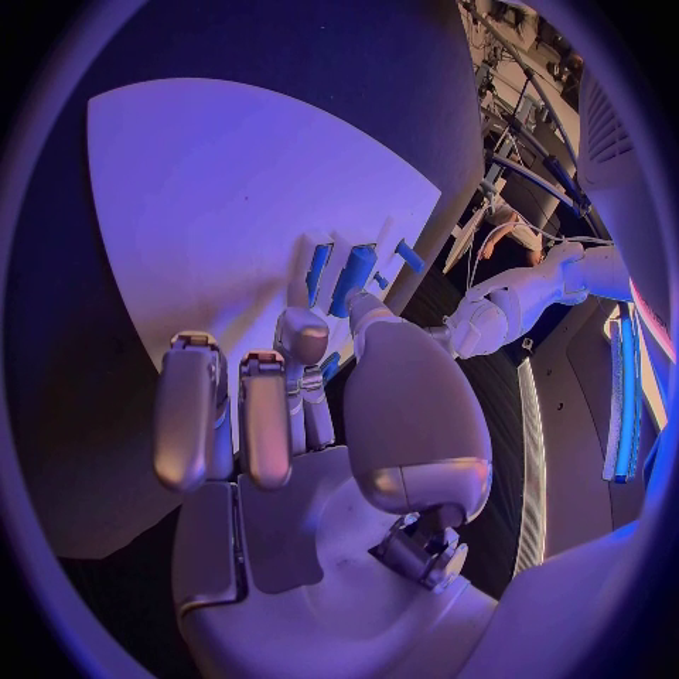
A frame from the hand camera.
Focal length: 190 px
Which object lies further away from the lens, the spot at pixel (471, 150) or the spot at pixel (225, 241)?
The spot at pixel (471, 150).
Which object lies further away from the lens, the spot at pixel (316, 171) or the spot at pixel (426, 202)?
The spot at pixel (426, 202).
Which object lies further away from the lens, the spot at pixel (311, 229) or the spot at pixel (343, 282)?
The spot at pixel (343, 282).
Quick one: depth of the spot at pixel (334, 256) in inches?
Approx. 5.7 in.
Give an estimate of the distance between the spot at pixel (471, 150) and the spot at pixel (316, 171). Use inches.
Approx. 14.7 in.
Report the point-to-point distance between the spot at pixel (225, 241) and the spot at pixel (334, 256). Use inches.
Approx. 3.3 in.
